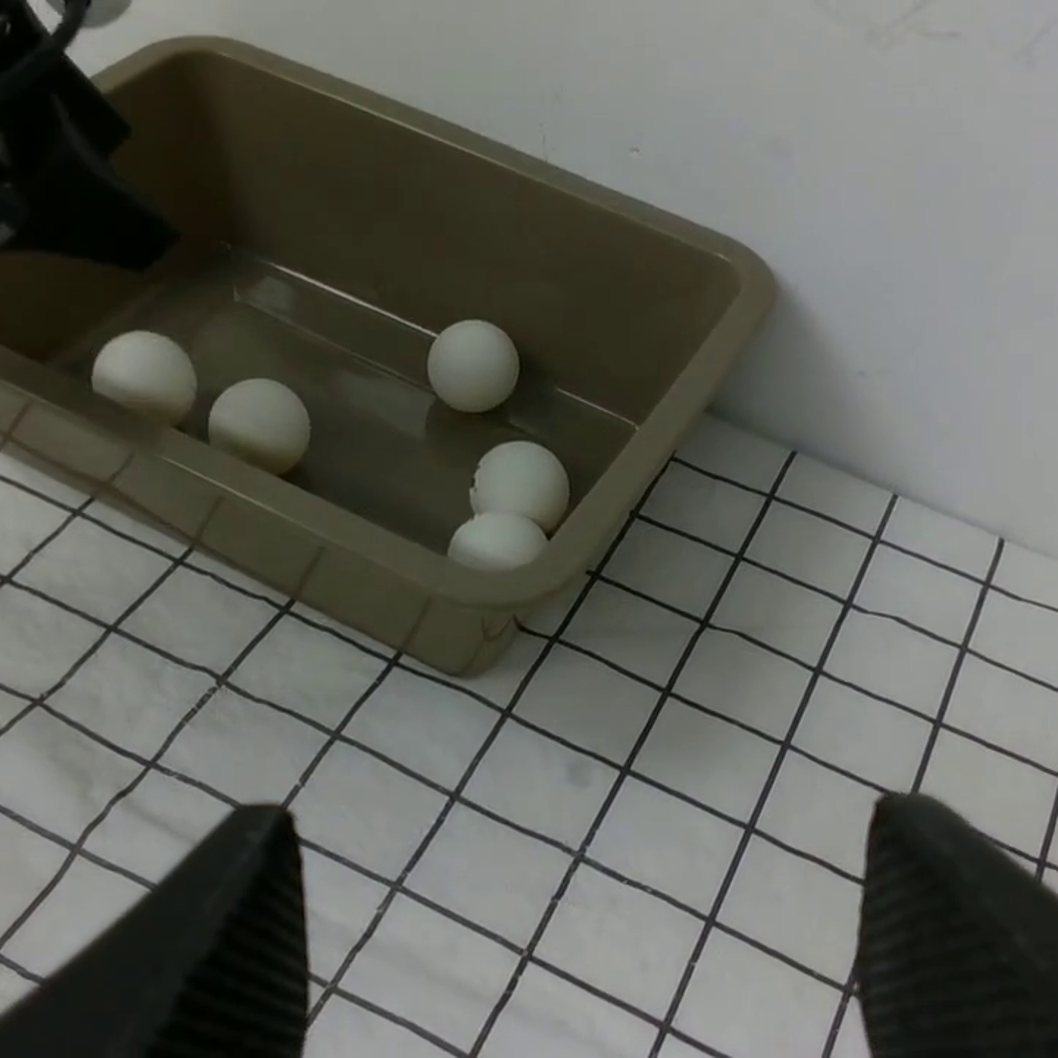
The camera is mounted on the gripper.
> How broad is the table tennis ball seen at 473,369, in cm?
3.9 cm
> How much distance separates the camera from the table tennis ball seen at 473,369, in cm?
57.0 cm
